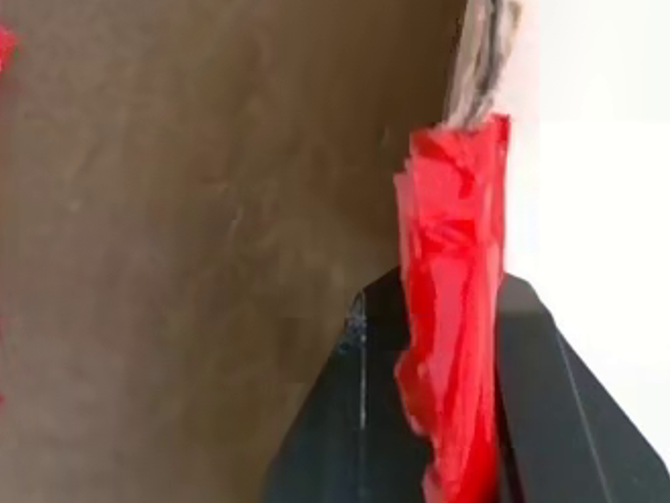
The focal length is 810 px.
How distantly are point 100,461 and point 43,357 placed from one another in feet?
0.047

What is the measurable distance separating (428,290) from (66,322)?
1.76 inches

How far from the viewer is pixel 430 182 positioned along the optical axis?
0.068 meters

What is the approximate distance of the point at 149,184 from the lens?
0.306ft

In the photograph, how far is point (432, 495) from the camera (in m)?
0.061

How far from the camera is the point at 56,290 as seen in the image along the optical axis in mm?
91

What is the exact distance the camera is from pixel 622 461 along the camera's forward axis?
0.205ft

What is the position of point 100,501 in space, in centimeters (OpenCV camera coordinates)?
(-2.7, 2.9, 9.7)

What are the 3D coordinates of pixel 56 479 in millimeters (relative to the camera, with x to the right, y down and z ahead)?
(-31, 26, 95)

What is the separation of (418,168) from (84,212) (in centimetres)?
4.1

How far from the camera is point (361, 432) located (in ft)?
0.212

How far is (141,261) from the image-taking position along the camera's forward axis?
9.5 cm

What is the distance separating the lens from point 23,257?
8.8 centimetres

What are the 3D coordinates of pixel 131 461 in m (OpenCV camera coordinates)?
(-0.024, 0.024, 0.098)

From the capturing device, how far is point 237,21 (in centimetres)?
9.7

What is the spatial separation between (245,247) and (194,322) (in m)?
0.011

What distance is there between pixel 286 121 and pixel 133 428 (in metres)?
0.041
